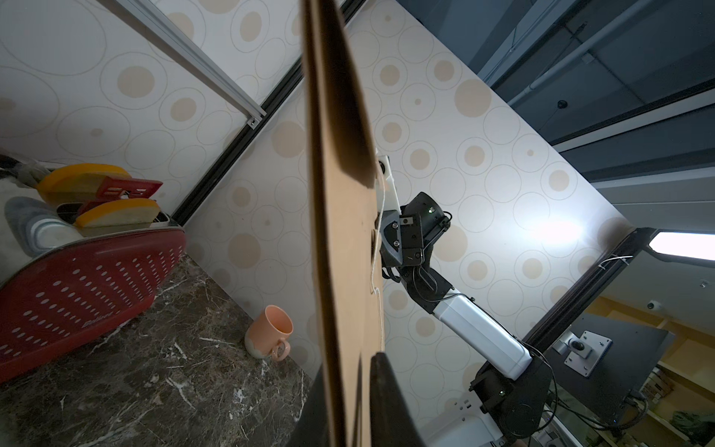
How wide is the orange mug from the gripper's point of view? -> 0.104 meters.
